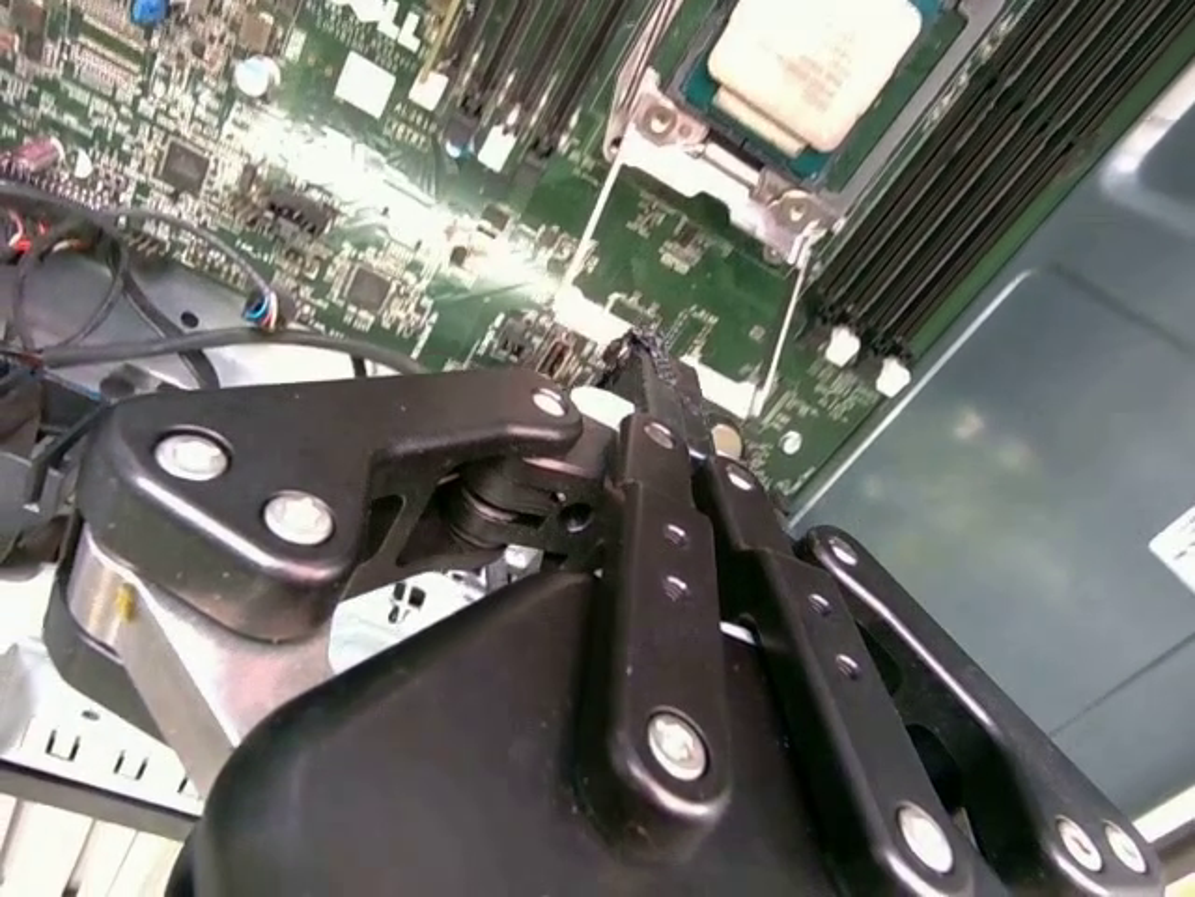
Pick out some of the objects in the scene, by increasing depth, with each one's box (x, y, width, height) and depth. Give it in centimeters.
1. black memory slot: [457, 0, 83, 121]; 19.1 cm
2. black memory slot: [500, 2, 81, 119]; 19.4 cm
3. black memory slot: [528, 0, 101, 161]; 19.9 cm
4. black memory slot: [868, 6, 297, 336]; 20.1 cm
5. black square chip: [159, 140, 52, 54]; 20.7 cm
6. black memory slot: [853, 4, 267, 329]; 20.8 cm
7. green motherboard: [0, 0, 1034, 497]; 21.0 cm
8. black memory slot: [823, 0, 262, 320]; 21.1 cm
9. black square chip: [345, 267, 47, 45]; 22.7 cm

